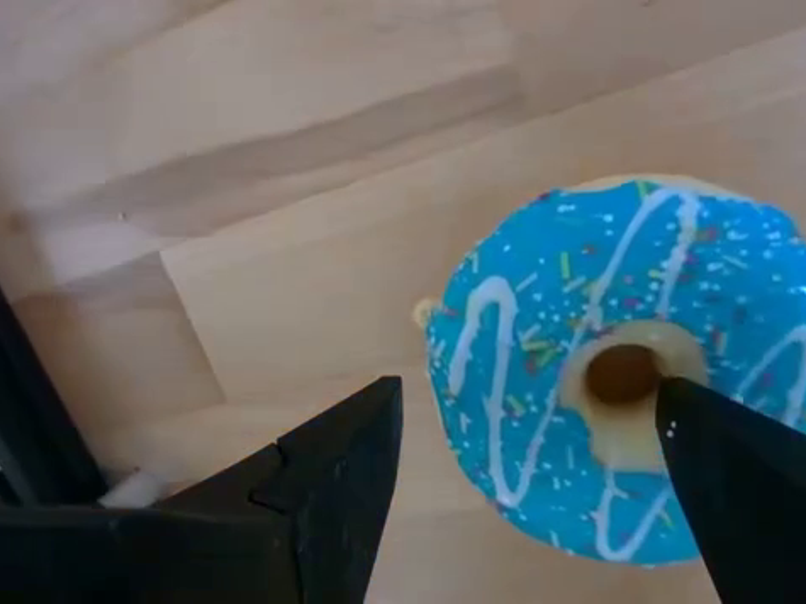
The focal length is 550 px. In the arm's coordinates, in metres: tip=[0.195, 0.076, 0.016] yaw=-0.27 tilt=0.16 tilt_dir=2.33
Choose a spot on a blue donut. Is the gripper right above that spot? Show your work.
Blue donut: pixel (637, 250)
Spot straight below the gripper: (515, 389)
Offset right in the image ≈ 0.022 m
Offset up in the image ≈ 0.030 m
Image right, in the arm's axes = (cos(yaw), sin(yaw)) = (cos(-0.27), sin(-0.27)) = (0.964, -0.267)
Image up, in the arm's axes = (-sin(yaw), cos(yaw)) = (0.267, 0.964)
Move = offset right * image right + offset up * image up = 0.022 * (0.964, -0.267) + 0.030 * (0.267, 0.964) = (0.029, 0.023) m
New position = tip + move = (0.195, 0.076) + (0.029, 0.023) = (0.224, 0.099) m
Distance to move = sqrt(0.029^2 + 0.023^2) = 0.037 m
Lined up (within 0.02 m)? 0.037 >= 0.02, so no
